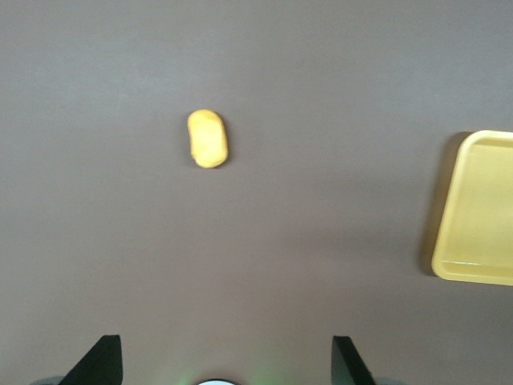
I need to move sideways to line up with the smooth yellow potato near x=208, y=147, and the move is 6cm left.
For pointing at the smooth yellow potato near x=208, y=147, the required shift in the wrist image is up.
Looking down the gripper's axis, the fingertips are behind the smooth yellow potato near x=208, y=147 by 41cm.
